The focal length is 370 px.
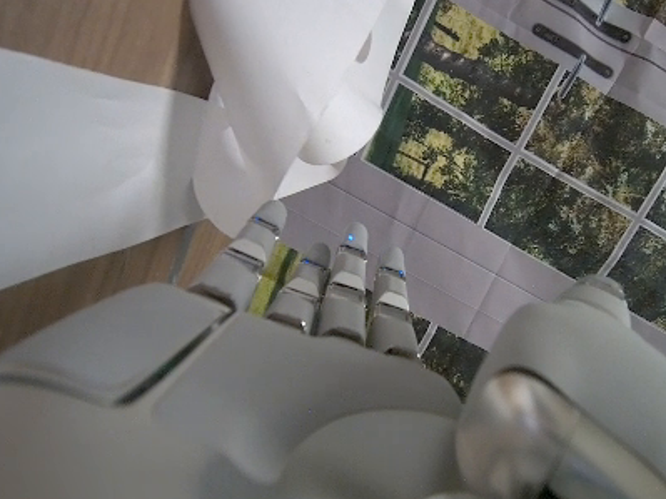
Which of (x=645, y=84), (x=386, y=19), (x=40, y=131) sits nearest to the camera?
(x=40, y=131)

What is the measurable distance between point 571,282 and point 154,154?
554mm

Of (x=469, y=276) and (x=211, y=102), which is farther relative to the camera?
(x=469, y=276)

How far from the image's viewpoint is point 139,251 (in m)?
0.245

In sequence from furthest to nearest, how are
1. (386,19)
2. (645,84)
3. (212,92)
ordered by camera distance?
(645,84) > (386,19) > (212,92)

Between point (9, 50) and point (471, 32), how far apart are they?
0.513 metres

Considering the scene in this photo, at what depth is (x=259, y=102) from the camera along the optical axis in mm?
196

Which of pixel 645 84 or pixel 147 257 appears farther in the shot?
pixel 645 84

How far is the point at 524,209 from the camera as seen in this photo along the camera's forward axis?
51.5 centimetres

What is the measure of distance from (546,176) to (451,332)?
0.259m

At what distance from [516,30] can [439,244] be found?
29.4 cm

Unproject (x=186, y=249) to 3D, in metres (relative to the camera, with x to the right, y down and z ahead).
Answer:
(-0.107, 0.000, 0.306)

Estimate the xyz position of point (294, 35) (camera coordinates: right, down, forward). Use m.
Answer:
(-0.017, -0.098, 0.191)

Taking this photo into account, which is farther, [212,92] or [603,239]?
[603,239]

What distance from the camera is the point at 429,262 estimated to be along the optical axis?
0.536 meters

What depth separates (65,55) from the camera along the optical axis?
0.484 feet

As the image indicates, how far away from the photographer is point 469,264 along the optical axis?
0.532 metres

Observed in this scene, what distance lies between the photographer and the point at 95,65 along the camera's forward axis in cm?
16.1

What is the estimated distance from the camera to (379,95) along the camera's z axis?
1.260 ft

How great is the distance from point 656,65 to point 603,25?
3.50 inches

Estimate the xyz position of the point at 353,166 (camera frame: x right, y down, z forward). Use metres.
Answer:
(0.033, -0.110, 0.533)

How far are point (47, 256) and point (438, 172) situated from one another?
449mm

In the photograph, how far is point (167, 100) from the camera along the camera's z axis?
8.32 inches
